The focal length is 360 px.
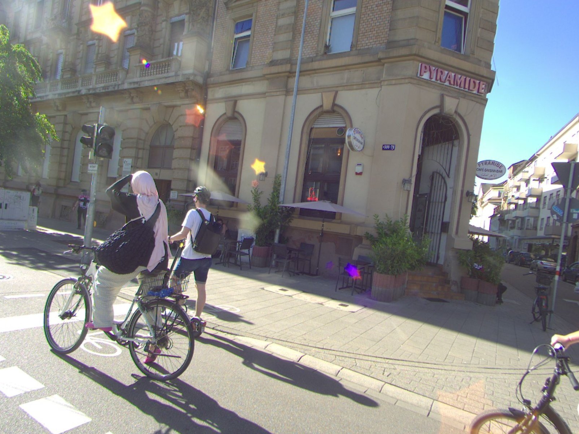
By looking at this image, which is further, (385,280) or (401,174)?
(401,174)

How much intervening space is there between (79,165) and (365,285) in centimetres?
1700

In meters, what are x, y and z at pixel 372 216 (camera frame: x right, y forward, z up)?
(2.33, 10.06, 0.02)

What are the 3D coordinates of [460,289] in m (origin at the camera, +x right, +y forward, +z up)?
(4.92, 10.20, -2.00)

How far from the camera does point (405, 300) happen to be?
869 centimetres

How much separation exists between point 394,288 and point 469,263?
10.5 ft

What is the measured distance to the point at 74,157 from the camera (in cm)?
1961

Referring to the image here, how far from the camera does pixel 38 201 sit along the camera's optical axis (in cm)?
1944

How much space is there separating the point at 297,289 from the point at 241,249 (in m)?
3.81

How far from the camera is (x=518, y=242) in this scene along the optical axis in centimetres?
5819

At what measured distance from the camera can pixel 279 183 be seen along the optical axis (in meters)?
11.9

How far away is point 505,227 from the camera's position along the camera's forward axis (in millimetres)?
71851

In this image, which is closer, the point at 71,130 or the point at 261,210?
the point at 261,210

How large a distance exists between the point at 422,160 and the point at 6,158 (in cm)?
1521

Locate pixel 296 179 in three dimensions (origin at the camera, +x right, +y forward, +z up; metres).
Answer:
(0.24, 11.60, 1.18)

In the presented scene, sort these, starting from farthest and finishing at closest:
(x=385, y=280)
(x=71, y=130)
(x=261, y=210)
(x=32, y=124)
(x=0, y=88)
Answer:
(x=71, y=130) > (x=32, y=124) > (x=0, y=88) > (x=261, y=210) > (x=385, y=280)

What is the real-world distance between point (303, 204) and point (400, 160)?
2929mm

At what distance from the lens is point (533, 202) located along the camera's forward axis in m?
51.7

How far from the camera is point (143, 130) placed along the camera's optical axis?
52.4 ft

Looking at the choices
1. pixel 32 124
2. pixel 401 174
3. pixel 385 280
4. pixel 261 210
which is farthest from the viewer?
pixel 32 124

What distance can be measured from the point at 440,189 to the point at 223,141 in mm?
7929

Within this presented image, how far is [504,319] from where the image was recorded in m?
8.16

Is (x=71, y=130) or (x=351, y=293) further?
(x=71, y=130)
